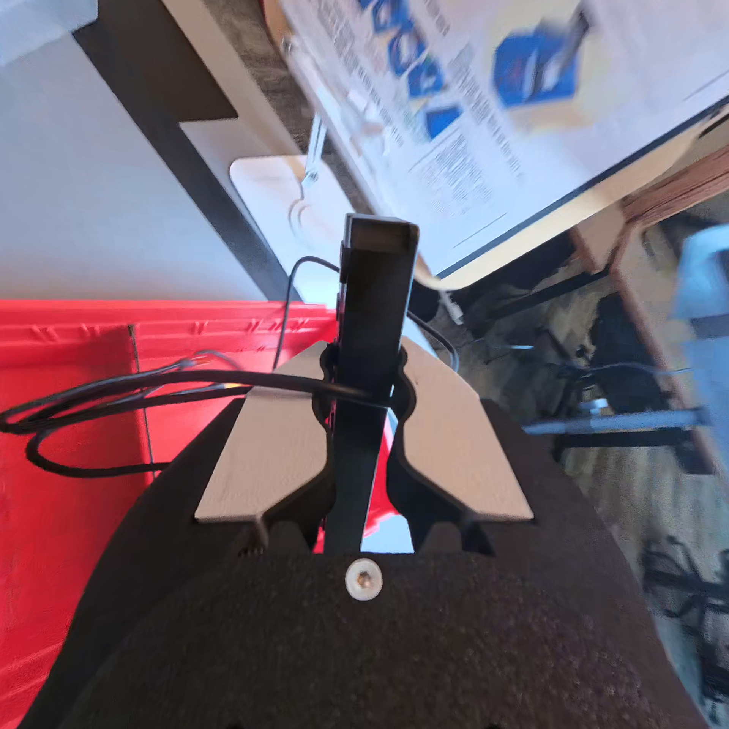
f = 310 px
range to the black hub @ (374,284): 10 cm
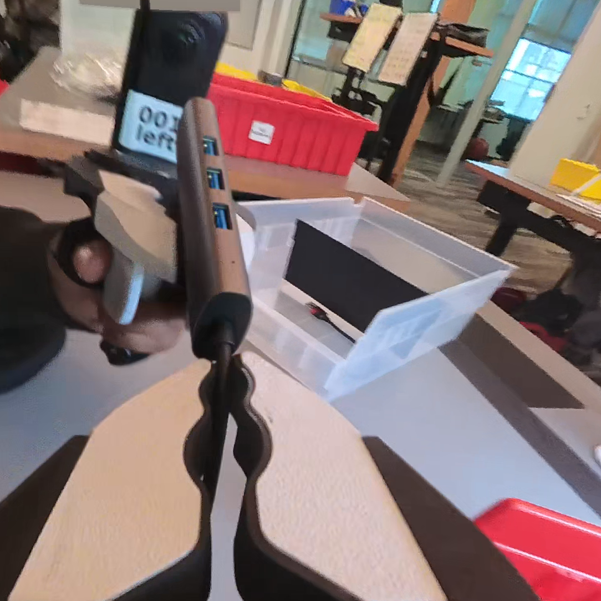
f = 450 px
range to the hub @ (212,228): 14 cm
